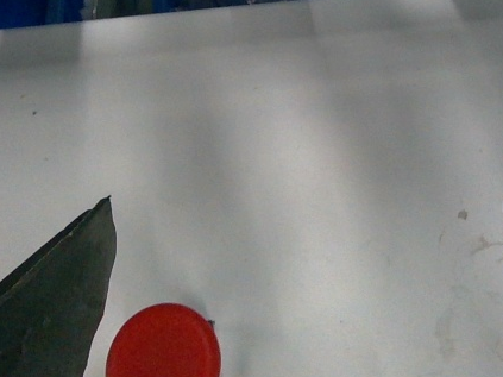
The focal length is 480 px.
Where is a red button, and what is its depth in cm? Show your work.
Position in the image: (163, 349)
Endpoints: (109, 348), (219, 348)
Size in pixels = 219 - 109 = 110 px
Actual size ≈ 3.6 cm
Depth = focal length × actual size / size in pixels = 480 × 3.6 / 110 = 15.7 cm
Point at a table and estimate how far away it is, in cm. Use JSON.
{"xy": [325, 132], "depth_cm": 28.9}
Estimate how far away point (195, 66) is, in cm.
31.3
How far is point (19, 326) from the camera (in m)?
0.069
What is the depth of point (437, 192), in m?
0.270
